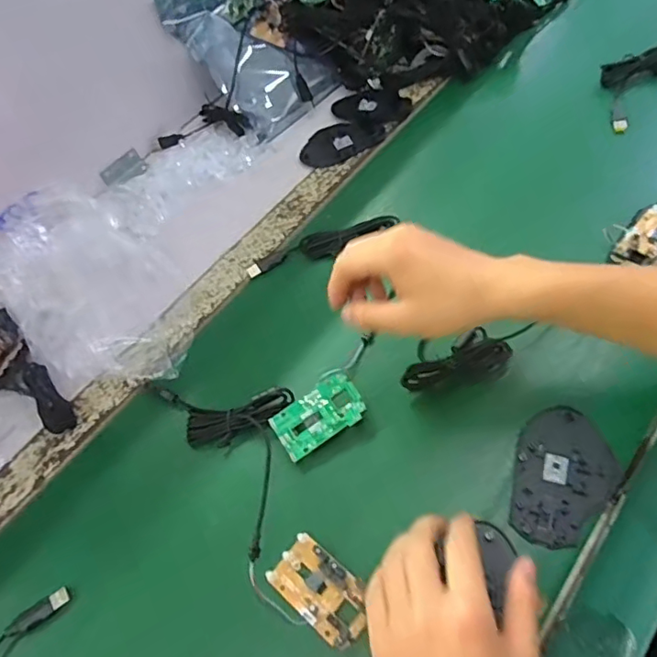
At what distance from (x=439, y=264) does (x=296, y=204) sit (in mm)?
311

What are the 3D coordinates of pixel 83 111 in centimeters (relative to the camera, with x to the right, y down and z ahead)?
(-39.0, -34.8, 89.2)

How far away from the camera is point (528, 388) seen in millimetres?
474

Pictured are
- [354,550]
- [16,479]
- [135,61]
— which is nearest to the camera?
[354,550]

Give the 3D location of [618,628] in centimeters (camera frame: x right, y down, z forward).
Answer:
(19.6, 20.2, 35.3)

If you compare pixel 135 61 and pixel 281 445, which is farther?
pixel 135 61

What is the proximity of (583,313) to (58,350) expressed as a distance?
1.652ft

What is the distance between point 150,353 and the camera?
1.870 ft

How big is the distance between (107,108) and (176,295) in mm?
493

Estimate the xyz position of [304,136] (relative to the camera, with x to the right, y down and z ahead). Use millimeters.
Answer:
(-30, -255, 720)

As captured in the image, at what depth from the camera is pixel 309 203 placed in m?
0.647

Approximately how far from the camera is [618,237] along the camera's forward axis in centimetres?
51.5

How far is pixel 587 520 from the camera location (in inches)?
15.46

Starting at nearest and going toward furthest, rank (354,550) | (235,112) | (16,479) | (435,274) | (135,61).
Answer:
(435,274) → (354,550) → (16,479) → (235,112) → (135,61)

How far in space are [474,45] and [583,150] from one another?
20.5cm

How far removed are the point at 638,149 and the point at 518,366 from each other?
0.382m

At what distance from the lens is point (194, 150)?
742 millimetres

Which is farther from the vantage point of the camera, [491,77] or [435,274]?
[491,77]

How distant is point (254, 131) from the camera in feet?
2.439

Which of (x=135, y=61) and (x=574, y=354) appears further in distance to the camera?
(x=135, y=61)

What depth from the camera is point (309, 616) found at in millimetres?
395

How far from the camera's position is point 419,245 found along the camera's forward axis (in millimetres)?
385

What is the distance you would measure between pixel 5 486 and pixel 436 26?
741 millimetres
